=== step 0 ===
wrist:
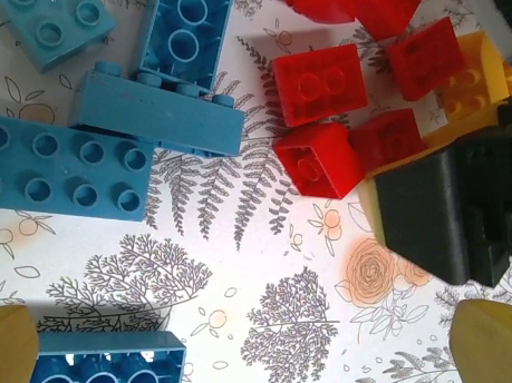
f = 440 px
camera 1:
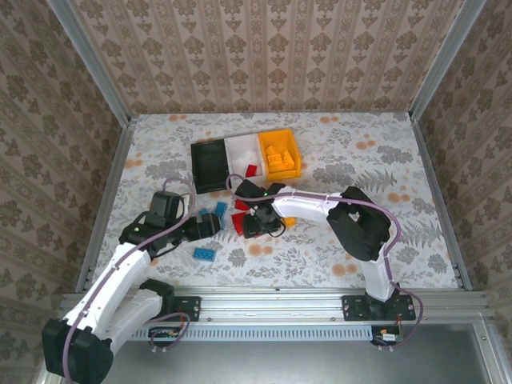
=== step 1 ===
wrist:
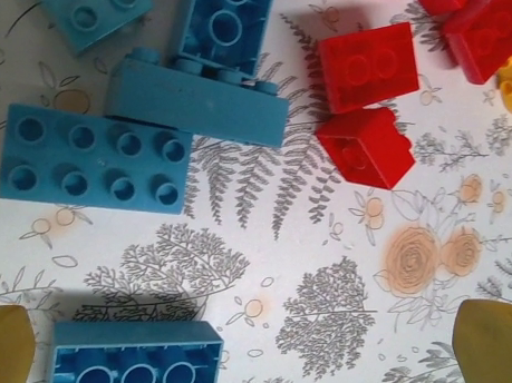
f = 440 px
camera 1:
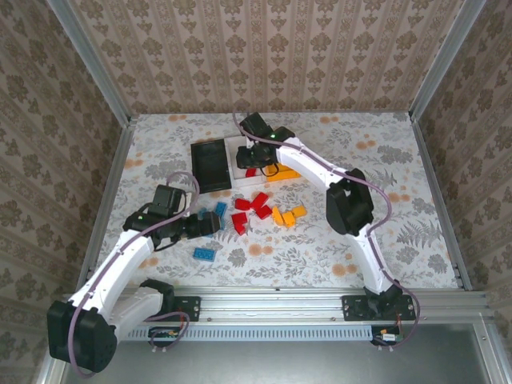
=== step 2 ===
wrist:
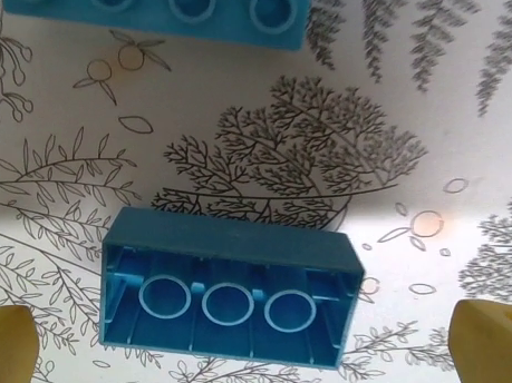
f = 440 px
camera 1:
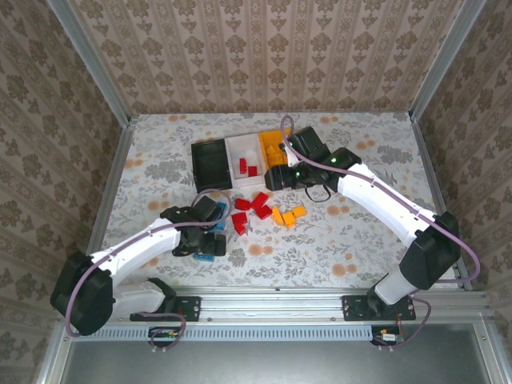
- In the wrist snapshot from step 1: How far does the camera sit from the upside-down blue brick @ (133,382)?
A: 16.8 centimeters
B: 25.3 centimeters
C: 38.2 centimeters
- A
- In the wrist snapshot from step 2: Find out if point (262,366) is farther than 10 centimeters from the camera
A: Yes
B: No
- A
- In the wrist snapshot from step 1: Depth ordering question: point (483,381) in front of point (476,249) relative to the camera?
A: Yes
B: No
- A
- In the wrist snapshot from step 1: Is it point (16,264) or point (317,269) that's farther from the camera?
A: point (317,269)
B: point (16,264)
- A
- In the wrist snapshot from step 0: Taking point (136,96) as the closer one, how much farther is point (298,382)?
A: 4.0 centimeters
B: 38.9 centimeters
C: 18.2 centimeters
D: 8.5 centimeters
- D
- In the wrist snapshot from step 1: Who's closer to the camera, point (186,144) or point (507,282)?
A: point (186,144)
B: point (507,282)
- A
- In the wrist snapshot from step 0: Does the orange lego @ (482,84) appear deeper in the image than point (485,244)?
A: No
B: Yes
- B
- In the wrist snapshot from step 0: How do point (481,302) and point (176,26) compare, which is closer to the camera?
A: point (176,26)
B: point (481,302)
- B
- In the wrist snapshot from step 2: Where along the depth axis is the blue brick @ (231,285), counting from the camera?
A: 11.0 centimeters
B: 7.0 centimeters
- A
